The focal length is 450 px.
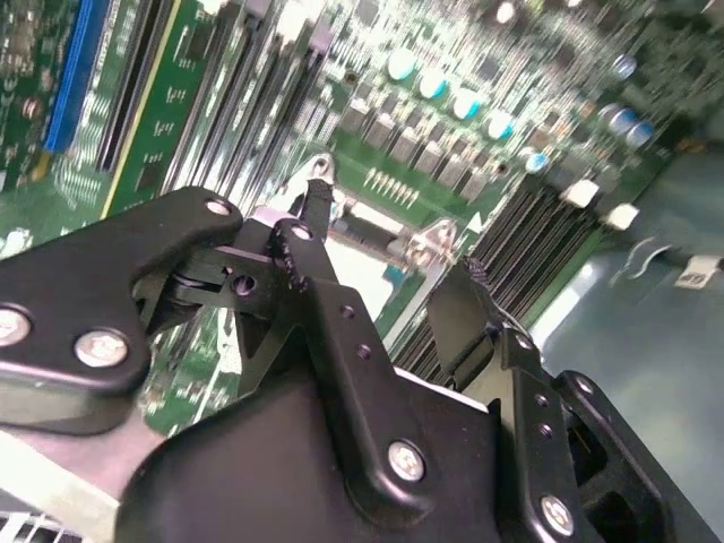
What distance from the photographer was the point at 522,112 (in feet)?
0.534

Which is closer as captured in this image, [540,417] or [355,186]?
[540,417]

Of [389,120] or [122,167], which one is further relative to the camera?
[389,120]

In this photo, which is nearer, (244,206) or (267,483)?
(267,483)

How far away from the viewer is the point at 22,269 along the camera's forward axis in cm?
6.1

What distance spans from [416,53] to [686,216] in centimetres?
11.2

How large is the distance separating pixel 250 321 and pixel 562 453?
0.233ft

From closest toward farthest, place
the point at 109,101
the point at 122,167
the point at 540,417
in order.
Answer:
the point at 540,417 → the point at 122,167 → the point at 109,101

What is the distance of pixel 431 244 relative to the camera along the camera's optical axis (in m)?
0.181

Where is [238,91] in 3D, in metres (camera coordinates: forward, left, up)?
(0.154, 0.042, 0.061)

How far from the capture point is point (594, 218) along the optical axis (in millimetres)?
168

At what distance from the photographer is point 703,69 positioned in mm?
159

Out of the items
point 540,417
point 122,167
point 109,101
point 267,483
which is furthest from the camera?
point 109,101

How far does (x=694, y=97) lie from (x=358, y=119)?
0.124 meters

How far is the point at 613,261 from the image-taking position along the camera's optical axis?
18.6cm

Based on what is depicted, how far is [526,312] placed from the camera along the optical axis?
0.664 feet

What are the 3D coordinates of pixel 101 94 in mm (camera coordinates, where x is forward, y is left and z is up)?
(155, 90, 61)

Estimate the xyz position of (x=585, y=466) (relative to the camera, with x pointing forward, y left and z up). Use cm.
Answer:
(9.9, -5.0, -4.4)

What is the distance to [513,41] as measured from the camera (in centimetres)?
15.2

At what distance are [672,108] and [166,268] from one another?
182mm

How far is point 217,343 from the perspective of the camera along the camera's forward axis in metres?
0.205

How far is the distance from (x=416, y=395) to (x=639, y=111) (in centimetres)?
14.7
